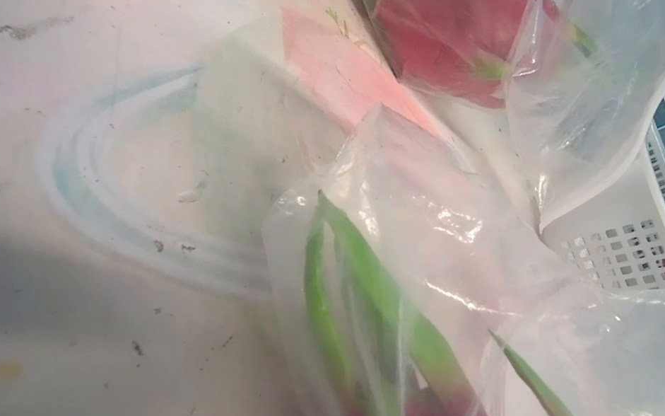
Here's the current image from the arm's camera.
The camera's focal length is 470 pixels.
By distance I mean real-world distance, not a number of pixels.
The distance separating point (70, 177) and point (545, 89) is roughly 20.6 cm.
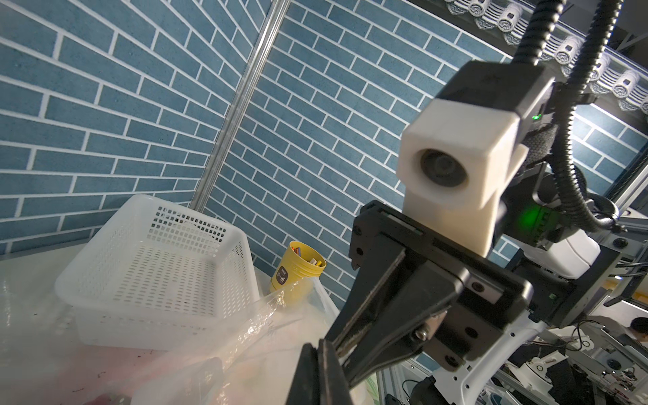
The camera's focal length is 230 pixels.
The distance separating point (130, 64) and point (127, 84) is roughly 3.3 cm.
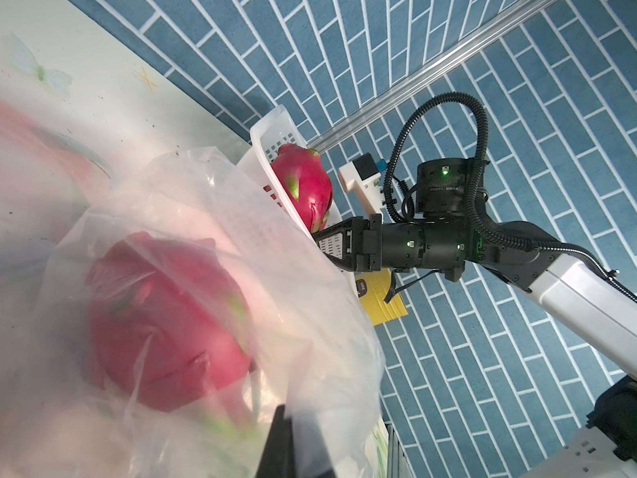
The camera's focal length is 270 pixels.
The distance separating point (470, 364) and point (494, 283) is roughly 18.5 cm.
